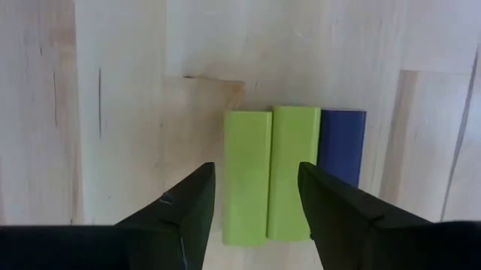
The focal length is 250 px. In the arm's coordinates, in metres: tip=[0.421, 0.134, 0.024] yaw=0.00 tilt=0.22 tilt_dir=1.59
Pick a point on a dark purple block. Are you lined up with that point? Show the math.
Dark purple block: pixel (342, 146)
Going straight down, the gripper lands at: (259, 163)
Offset right in the picture ≈ 0.044 m
Offset up in the picture ≈ 0.009 m
Picture right, in the arm's axes = (cos(yaw), sin(yaw)) = (cos(0.00), sin(0.00)) = (1.000, 0.000)
Picture up, in the arm's axes = (-sin(yaw), cos(yaw)) = (0.000, 1.000)
Move = offset right × picture right + offset up × picture up = 0.044 × (1.000, 0.000) + 0.009 × (0.000, 1.000) = (0.044, 0.009) m
New position = tip + move = (0.421, 0.134) + (0.044, 0.009) = (0.465, 0.143) m
Length of the move = √(0.044² + 0.009²) = 0.045 m
Lined up (within 0.02 m)? 0.045 ≥ 0.02, so no
